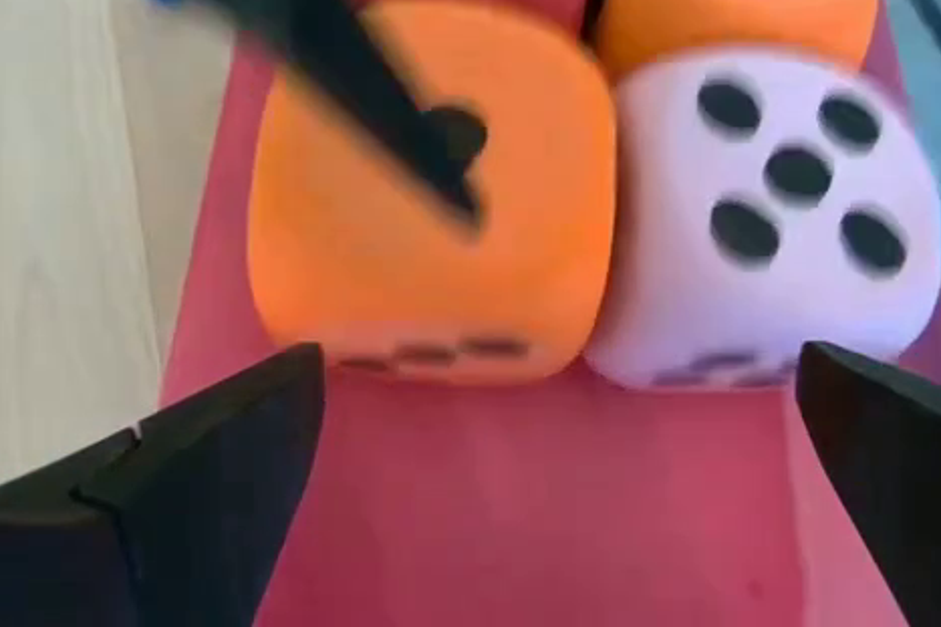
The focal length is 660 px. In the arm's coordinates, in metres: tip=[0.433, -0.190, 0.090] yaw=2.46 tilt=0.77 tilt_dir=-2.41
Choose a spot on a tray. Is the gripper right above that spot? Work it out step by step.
Tray: at (532, 507)
Where the gripper would land: (493, 445)
Offset right in the picture ~ 0.012 m
Offset up in the picture ~ -0.017 m
Picture right, in the arm's axes = (cos(yaw), sin(yaw)) = (cos(2.46), sin(2.46)) = (-0.777, 0.630)
Picture up, in the arm's axes = (-sin(yaw), cos(yaw)) = (-0.630, -0.777)
Move = offset right * picture right + offset up * picture up = 0.012 * (-0.777, 0.630) + (-0.017) * (-0.630, -0.777) = (0.001, 0.021) m
New position = tip + move = (0.433, -0.190) + (0.001, 0.021) = (0.434, -0.169) m
Distance to move = sqrt(0.001**2 + 0.021**2) = 0.021 m
Lined up (within 0.02 m)? 0.021 >= 0.02, so no
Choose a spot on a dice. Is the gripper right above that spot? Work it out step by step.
Dice: at (367, 248)
Where the gripper would land: (493, 445)
Offset right in the picture ~ -0.037 m
Offset up in the picture ~ 0.028 m
Picture right, in the arm's axes = (cos(yaw), sin(yaw)) = (cos(2.46), sin(2.46)) = (-0.777, 0.630)
Picture up, in the arm's axes = (-sin(yaw), cos(yaw)) = (-0.630, -0.777)
Move = offset right * picture right + offset up * picture up = -0.037 * (-0.777, 0.630) + 0.028 * (-0.630, -0.777) = (0.011, -0.045) m
New position = tip + move = (0.433, -0.190) + (0.011, -0.045) = (0.444, -0.235) m
Distance to move = sqrt(0.011**2 + (-0.045)**2) = 0.046 m
Lined up (within 0.02 m)? 0.046 >= 0.02, so no
